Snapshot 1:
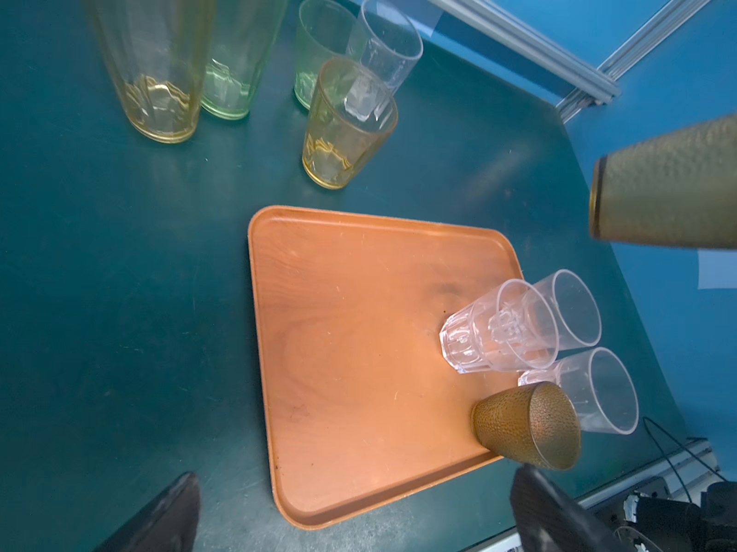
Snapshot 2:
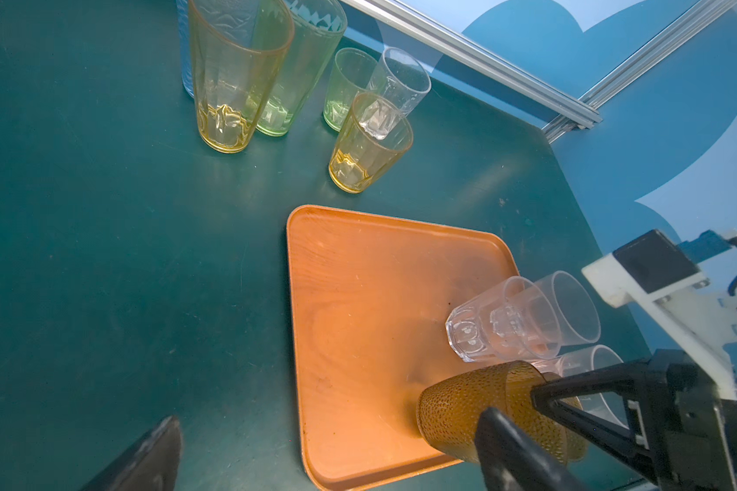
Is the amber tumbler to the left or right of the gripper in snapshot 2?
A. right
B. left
B
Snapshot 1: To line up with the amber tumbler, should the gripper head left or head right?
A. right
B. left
A
